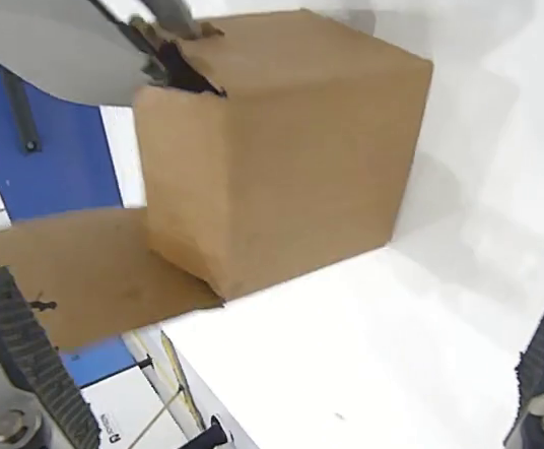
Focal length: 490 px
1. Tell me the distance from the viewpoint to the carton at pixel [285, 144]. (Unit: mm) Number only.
154
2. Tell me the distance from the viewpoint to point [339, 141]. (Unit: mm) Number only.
165
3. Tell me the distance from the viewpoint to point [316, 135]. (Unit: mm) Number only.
159
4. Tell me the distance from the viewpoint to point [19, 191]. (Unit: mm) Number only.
648
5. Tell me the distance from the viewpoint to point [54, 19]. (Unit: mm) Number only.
133
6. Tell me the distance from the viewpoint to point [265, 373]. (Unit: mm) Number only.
387
